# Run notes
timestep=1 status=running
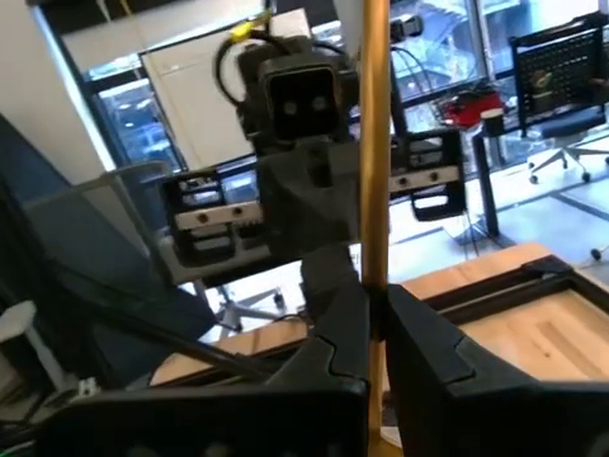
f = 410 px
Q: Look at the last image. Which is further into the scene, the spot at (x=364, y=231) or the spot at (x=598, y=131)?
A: It's the spot at (x=598, y=131).
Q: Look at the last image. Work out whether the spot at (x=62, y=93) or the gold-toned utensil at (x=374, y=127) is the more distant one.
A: The spot at (x=62, y=93) is further away.
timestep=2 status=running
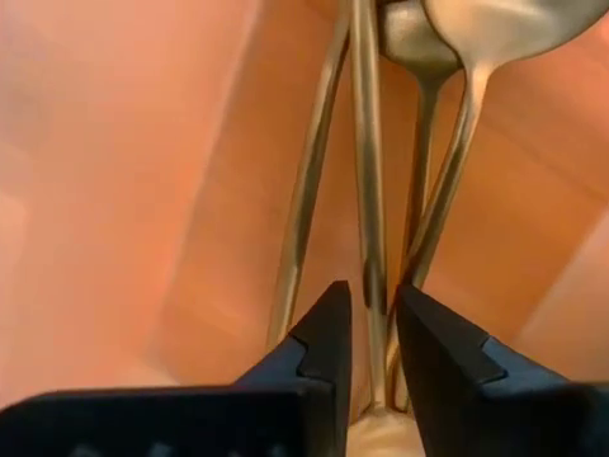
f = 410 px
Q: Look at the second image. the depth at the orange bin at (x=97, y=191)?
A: Roughly 12.8 cm from the viewpoint.
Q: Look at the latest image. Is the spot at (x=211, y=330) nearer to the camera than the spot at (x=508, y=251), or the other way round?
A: The spot at (x=508, y=251), by the look of it.
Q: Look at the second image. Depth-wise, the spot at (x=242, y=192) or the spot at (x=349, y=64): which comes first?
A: The nearer one is the spot at (x=349, y=64).
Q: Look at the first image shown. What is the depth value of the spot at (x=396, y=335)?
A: Approximately 8.1 cm.
